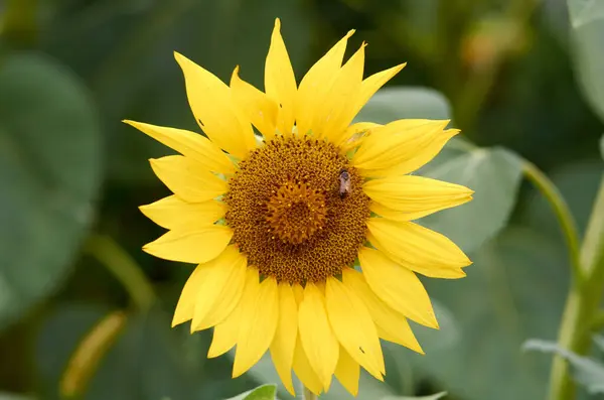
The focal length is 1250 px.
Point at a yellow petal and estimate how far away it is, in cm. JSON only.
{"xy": [281, 81], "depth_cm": 62.8}
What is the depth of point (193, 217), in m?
0.637
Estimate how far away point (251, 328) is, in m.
0.631
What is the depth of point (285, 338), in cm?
64.0
